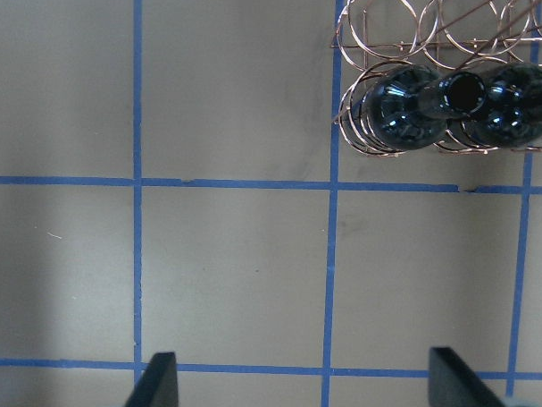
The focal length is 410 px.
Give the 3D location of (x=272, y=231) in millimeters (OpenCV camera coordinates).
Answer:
(2, 35, 520)

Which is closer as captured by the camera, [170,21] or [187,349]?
[170,21]

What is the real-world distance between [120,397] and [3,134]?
369 mm

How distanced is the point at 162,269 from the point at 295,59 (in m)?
0.309

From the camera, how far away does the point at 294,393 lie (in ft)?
1.765

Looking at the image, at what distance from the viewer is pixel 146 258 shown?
1.723 feet

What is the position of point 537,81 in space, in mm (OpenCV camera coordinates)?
(211, -96, 325)

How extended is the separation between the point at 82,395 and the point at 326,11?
580mm

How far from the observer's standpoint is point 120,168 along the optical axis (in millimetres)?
516

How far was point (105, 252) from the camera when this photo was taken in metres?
0.525

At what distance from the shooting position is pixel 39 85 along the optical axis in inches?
20.00

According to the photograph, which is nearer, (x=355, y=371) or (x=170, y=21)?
(x=170, y=21)

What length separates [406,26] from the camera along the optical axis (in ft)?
1.620

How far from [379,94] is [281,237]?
23.2cm

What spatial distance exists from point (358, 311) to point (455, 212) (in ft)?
0.572

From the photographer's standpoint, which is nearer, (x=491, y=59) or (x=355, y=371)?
(x=491, y=59)

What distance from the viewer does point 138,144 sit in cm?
51.3

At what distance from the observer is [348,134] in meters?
0.495

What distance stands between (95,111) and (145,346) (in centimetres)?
30.5

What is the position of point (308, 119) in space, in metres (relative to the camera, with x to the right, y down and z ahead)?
(0.046, -0.103, 0.506)

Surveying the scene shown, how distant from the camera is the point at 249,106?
0.506 metres
